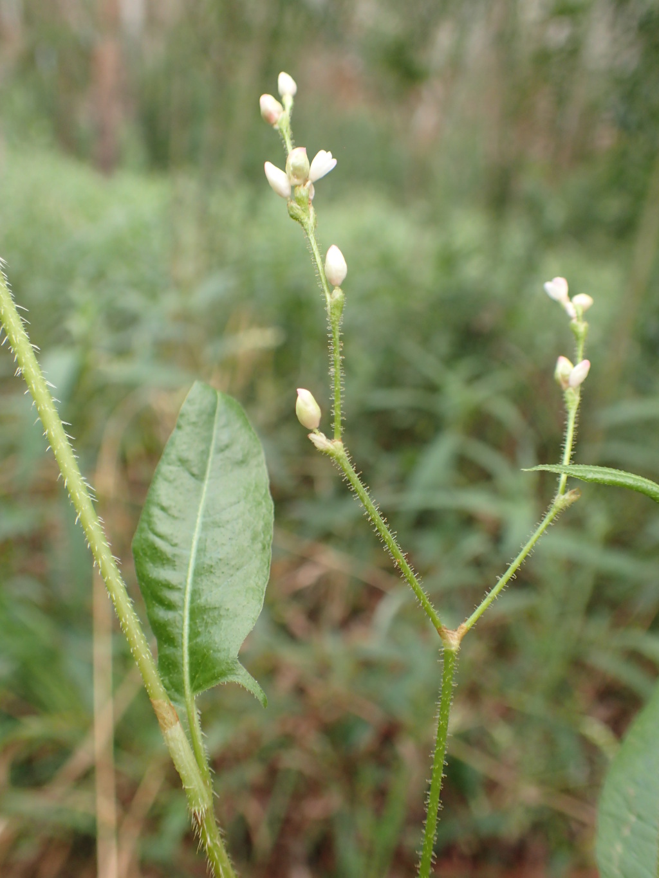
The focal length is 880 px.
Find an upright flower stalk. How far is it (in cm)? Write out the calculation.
Pixel: (334, 448)
Opposite edges: (291, 79), (427, 872)
Span in pixels = √((427 − 291)² + (872 − 79)²) = 805 px
Physical span ≈ 7.3 cm
Depth = focal length × physical span ÷ span in pixels = 880 × 7.3 ÷ 805 = 8.0 cm
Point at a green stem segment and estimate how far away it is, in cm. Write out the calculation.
Pixel: (384, 531)
Opposite edges: (331, 444), (444, 637)
Span in pixels = √((444 − 331)² + (637 − 444)²) = 224 px
Physical span ≈ 1.9 cm
Depth = focal length × physical span ÷ span in pixels = 880 × 1.9 ÷ 224 = 7.5 cm
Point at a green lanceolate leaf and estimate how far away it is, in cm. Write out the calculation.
Pixel: (206, 545)
Opposite edges: (194, 695), (214, 390)
Span in pixels = √((214 − 194)² + (695 − 390)²) = 306 px
Physical span ≈ 2.9 cm
Depth = focal length × physical span ÷ span in pixels = 880 × 2.9 ÷ 306 = 8.3 cm
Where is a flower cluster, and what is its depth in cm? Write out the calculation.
Pixel: (295, 155)
Opposite edges: (279, 74), (309, 199)
Span in pixels = √((309 − 279)² + (199 − 74)²) = 129 px
Physical span ≈ 1.2 cm
Depth = focal length × physical span ÷ span in pixels = 880 × 1.2 ÷ 129 = 8.2 cm
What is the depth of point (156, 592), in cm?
8.3
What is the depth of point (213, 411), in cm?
8.9
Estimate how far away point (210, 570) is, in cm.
8.3
